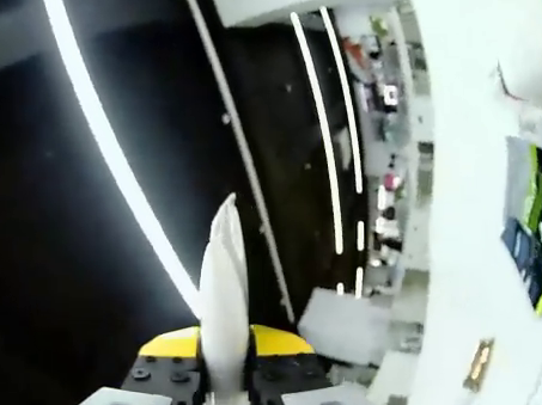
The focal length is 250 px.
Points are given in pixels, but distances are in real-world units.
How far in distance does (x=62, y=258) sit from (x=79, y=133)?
963 mm

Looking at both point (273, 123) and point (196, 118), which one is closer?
point (196, 118)

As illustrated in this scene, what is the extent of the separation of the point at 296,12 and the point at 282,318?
471.2cm

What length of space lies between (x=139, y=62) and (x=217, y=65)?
3.040ft

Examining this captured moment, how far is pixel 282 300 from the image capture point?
4.093 meters

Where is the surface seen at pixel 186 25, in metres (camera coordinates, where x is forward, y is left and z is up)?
(1.995, 0.750, 1.805)

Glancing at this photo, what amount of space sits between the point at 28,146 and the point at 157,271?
1613mm

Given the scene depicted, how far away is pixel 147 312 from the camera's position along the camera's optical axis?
2075mm

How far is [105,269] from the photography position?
1.712 metres

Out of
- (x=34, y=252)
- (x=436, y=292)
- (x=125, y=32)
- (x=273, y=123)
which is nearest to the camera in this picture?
(x=436, y=292)

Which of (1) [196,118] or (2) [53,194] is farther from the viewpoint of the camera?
(1) [196,118]

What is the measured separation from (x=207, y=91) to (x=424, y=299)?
3.787 meters

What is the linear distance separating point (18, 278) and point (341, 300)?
479.0 centimetres

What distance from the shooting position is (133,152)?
72.78 inches

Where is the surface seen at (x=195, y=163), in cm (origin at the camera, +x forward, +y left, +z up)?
(242.7, 73.8, 40.0)

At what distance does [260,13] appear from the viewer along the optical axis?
7.346 feet

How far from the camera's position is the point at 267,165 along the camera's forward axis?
336.4 cm

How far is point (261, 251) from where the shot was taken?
11.504ft

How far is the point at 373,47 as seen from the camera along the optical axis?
3.493 metres

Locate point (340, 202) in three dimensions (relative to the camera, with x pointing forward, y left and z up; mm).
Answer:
(4860, -1364, 13)

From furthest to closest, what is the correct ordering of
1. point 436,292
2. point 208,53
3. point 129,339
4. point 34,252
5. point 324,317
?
point 324,317, point 208,53, point 129,339, point 34,252, point 436,292

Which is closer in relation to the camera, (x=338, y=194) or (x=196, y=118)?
(x=196, y=118)

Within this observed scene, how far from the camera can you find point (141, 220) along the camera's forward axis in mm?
1752
